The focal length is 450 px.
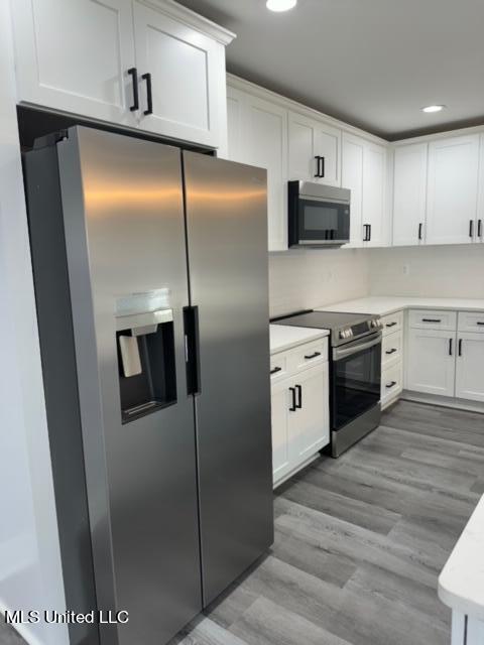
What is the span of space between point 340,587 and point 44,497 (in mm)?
1356

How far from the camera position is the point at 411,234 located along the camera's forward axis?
4355 millimetres

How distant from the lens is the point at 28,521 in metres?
1.55

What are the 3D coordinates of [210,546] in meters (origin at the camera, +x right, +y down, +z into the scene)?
(-0.13, 0.92, 1.84)

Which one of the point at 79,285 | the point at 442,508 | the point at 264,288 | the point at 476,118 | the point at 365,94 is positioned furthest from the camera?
the point at 476,118

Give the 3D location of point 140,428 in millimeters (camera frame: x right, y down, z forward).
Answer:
(-338, 354, 1498)

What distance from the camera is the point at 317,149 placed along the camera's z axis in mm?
3273

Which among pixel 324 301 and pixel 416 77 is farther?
pixel 324 301

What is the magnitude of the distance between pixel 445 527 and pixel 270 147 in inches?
95.7

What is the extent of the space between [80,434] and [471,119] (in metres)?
4.21

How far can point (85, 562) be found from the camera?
1.53m

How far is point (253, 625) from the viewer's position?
1.82 metres

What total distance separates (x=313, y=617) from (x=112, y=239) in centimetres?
170

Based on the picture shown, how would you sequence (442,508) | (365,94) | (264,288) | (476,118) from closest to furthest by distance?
(264,288) → (442,508) → (365,94) → (476,118)

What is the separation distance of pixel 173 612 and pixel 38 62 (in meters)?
1.94

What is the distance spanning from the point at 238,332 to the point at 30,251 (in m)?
0.84

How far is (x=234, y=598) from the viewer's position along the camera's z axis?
6.46ft

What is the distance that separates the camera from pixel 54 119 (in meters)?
1.56

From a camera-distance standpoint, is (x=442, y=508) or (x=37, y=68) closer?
(x=37, y=68)

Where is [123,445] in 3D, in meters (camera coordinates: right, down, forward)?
(-0.38, 0.40, 1.44)

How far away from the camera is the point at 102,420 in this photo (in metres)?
1.37

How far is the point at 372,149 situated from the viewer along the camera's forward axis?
13.3 feet
